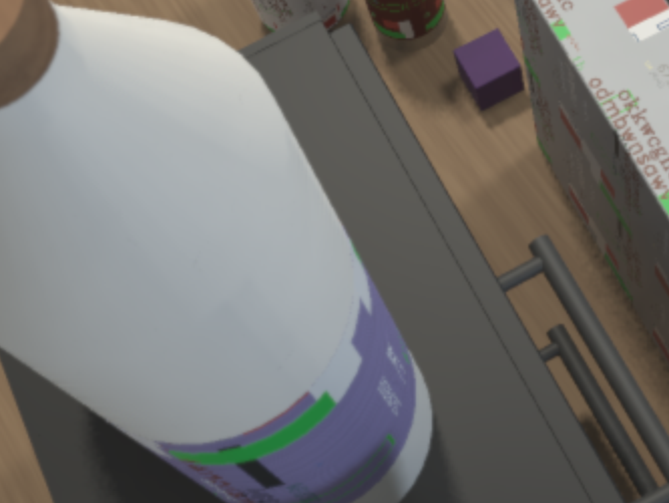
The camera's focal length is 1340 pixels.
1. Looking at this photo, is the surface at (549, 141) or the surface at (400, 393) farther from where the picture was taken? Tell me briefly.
That's the surface at (549, 141).
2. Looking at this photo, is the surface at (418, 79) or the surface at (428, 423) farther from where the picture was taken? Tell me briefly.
That's the surface at (418, 79).
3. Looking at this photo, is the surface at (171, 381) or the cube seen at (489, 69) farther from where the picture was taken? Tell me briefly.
That's the cube seen at (489, 69).
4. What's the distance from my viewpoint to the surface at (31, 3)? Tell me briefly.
Somewhere near 247 mm.
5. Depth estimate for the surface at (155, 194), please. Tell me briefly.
It's roughly 282 mm from the lens.
